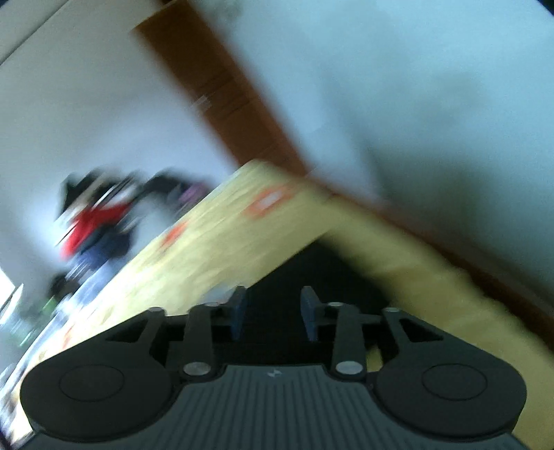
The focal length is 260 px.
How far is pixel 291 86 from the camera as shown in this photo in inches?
36.88

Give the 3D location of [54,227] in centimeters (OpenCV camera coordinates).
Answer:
(-239.3, -6.9, 208.0)

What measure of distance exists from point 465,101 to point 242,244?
0.429m

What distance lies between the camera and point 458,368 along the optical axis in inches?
1.86

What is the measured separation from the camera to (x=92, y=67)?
165.3cm

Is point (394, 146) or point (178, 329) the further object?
point (394, 146)

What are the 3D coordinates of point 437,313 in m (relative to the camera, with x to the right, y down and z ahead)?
(0.110, 0.053, 0.144)

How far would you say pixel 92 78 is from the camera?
1.702 meters

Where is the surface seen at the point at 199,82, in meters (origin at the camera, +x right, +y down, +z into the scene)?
(-0.679, -1.385, 2.034)

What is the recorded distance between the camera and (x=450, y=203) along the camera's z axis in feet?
1.638

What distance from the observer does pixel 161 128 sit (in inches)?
83.48

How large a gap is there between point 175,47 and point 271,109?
1.446 metres

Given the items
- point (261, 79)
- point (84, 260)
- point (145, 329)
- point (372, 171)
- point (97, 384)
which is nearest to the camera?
point (97, 384)

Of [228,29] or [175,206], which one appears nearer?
[228,29]

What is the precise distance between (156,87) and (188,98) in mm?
341

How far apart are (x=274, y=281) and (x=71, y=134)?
107.67 inches

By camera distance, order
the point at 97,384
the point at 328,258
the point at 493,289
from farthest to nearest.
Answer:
the point at 493,289 → the point at 328,258 → the point at 97,384

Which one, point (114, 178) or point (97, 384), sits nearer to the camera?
point (97, 384)

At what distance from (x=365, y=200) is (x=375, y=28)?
0.759 metres

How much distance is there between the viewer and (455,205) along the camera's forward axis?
1.581 ft

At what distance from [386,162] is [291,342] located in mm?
651

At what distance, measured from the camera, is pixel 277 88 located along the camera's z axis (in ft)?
3.690

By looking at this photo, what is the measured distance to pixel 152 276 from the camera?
52.6cm
